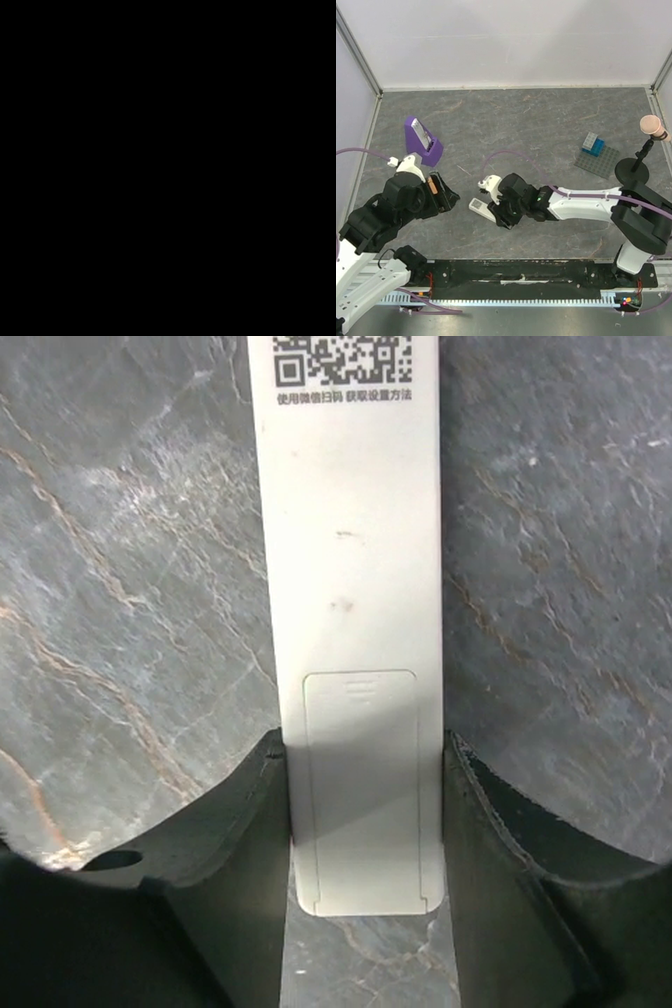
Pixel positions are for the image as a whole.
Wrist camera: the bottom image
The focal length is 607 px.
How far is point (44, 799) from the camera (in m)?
0.176
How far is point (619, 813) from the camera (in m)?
0.159
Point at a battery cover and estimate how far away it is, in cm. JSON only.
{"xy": [362, 757], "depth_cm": 13.4}
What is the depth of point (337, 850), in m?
0.138
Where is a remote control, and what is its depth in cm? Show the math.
Location: (352, 588)
Opposite edges: (273, 626), (441, 623)
Apparent size = √((441 − 273)² + (626 − 623)²) = 168 px
True size ≈ 3.5 cm
Distance = focal length × true size / apparent size = 607 × 3.5 / 168 = 12.6 cm
